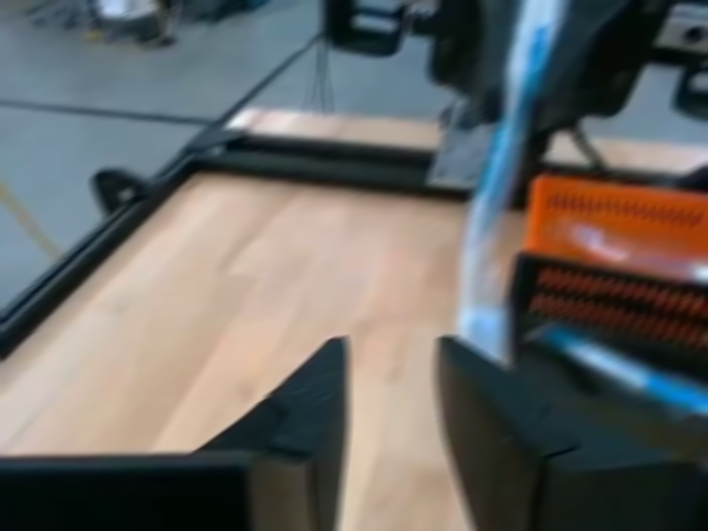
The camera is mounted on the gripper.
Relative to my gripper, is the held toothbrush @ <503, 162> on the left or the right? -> right
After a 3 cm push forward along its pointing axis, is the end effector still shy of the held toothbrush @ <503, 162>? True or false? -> true
